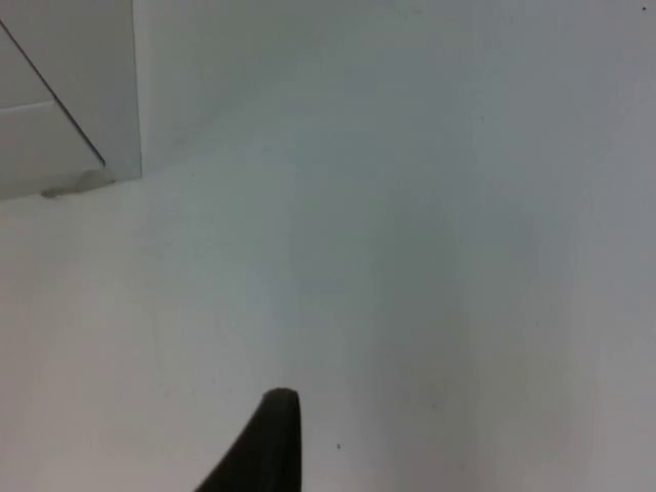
> nearer the camera? the spot at (x=461, y=142) or the spot at (x=542, y=356)
A. the spot at (x=461, y=142)
B. the spot at (x=542, y=356)
B
